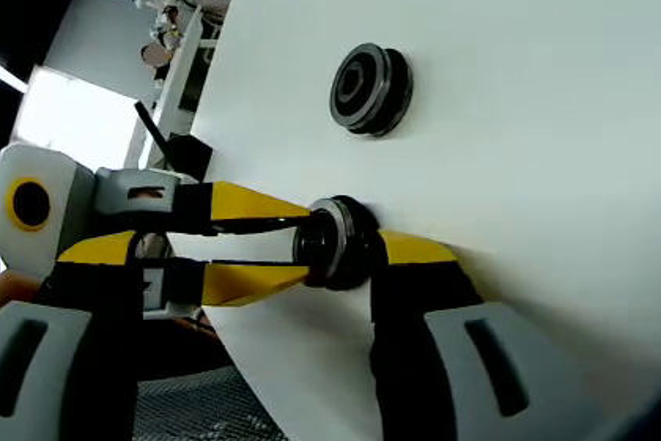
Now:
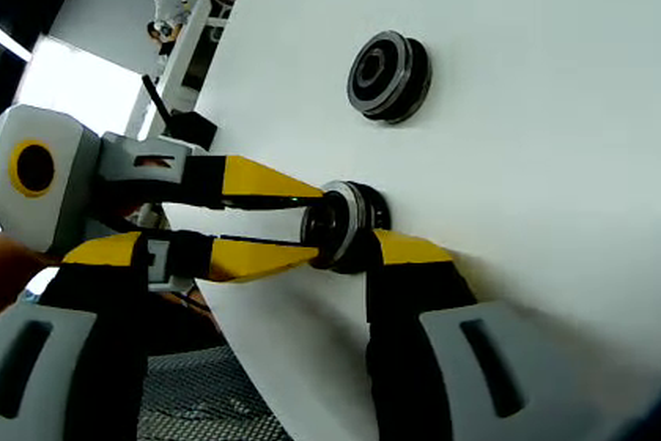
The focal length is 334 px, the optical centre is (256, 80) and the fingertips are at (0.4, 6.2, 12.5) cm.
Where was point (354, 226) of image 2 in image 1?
[343, 242]
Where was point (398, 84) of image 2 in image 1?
[379, 95]
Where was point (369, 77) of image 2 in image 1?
[349, 92]
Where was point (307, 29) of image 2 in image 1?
[291, 47]
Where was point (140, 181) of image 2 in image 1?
[135, 213]
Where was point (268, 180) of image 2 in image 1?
[255, 203]
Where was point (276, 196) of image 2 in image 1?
[264, 218]
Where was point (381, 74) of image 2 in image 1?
[361, 88]
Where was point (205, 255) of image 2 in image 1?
[198, 280]
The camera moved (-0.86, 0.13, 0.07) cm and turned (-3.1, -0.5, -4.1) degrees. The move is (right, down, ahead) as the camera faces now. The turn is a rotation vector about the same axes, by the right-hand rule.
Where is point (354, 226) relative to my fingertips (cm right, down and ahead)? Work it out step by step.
Match in image 1: (343, 242)
Lens distortion: too large to triangulate
Depth ≈ 12.0 cm
Right of the camera ≈ 3.9 cm
Down from the camera ≈ 5.8 cm
Offset = (right, down, depth) - fingertips = (3.9, 5.8, 12.0) - (0.4, 6.2, 12.5) = (3.5, -0.4, -0.5) cm
Between the fingers? maybe
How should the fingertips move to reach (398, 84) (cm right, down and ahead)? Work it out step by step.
Match in image 1: (379, 95)
Lens distortion: too large to triangulate
Depth ≈ 13.2 cm
Right of the camera ≈ 6.0 cm
Down from the camera ≈ 0.2 cm
Offset = (right, down, depth) - fingertips = (6.0, 0.2, 13.2) - (0.4, 6.2, 12.5) = (5.6, -6.0, 0.7) cm
Between the fingers? no
